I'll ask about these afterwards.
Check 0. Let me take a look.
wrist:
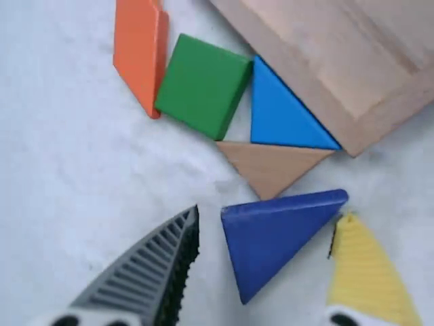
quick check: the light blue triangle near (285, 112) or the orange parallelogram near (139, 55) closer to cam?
The light blue triangle
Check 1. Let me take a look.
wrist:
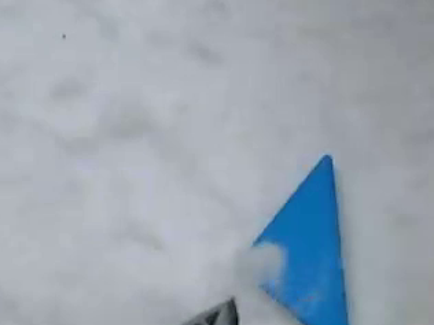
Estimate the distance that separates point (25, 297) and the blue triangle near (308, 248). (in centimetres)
7.6 centimetres
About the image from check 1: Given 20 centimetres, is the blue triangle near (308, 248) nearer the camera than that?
Yep
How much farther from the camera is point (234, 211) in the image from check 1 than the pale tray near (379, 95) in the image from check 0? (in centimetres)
3.8 centimetres
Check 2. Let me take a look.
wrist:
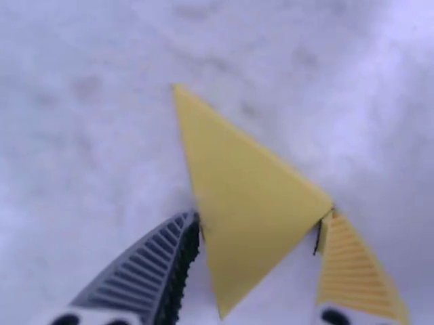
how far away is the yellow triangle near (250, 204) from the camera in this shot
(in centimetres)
11.7 centimetres
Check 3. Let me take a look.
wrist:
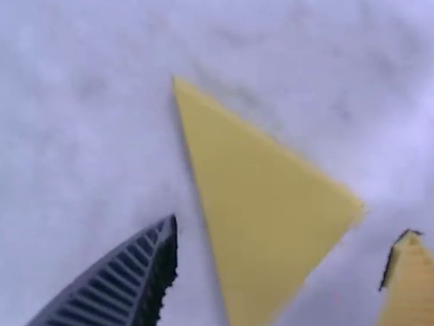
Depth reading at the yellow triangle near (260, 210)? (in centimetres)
11.9 centimetres
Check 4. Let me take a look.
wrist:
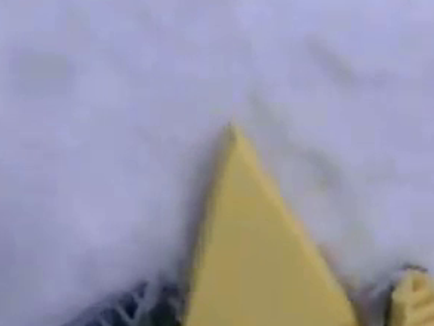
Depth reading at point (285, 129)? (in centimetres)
9.9 centimetres
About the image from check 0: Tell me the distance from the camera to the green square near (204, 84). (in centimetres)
12.5 centimetres
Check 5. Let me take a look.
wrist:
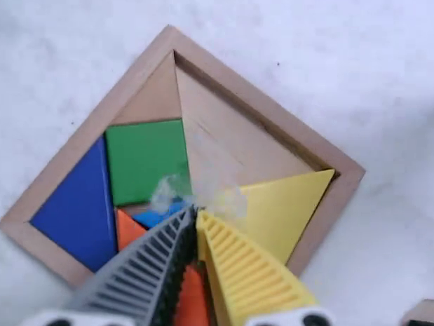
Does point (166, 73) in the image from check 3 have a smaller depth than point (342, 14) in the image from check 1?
Yep
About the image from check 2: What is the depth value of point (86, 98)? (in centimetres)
10.5 centimetres
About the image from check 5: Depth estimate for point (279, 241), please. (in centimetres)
14.1 centimetres
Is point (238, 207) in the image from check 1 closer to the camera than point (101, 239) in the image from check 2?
Nope
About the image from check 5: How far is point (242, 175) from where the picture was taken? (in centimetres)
14.7 centimetres
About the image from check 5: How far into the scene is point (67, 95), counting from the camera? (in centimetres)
14.1 centimetres
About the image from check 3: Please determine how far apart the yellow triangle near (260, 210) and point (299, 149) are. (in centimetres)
2.1 centimetres
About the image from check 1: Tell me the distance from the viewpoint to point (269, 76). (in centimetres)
14.1 centimetres
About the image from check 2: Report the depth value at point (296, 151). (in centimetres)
10.7 centimetres
